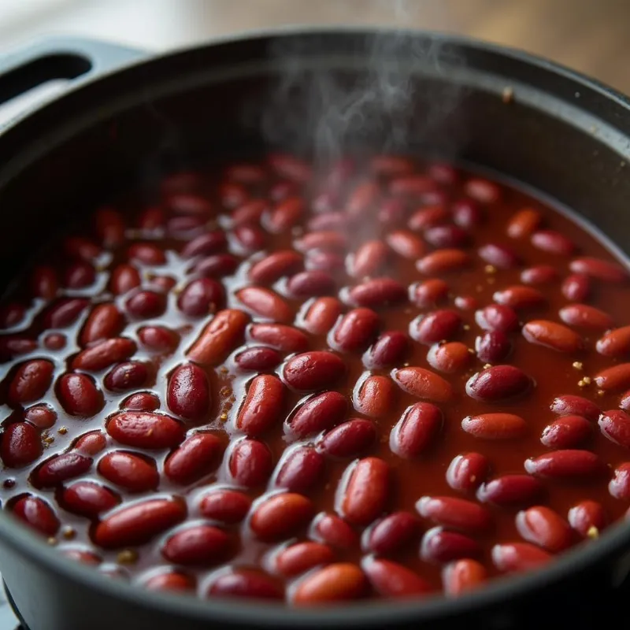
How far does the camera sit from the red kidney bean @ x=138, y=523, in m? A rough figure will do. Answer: 0.25 meters
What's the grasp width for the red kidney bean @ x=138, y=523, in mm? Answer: 8 millimeters
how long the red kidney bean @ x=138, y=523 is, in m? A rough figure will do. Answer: 0.02 meters
